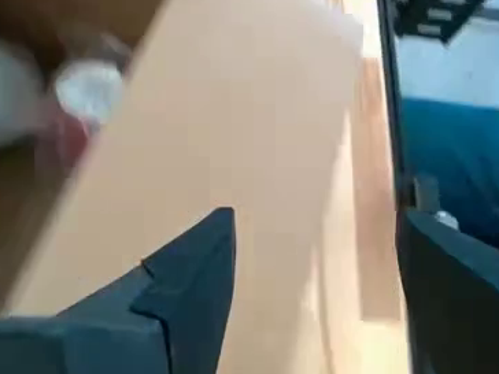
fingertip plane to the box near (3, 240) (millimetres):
270
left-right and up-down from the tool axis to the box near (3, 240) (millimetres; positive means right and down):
(-274, 165)
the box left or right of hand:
left
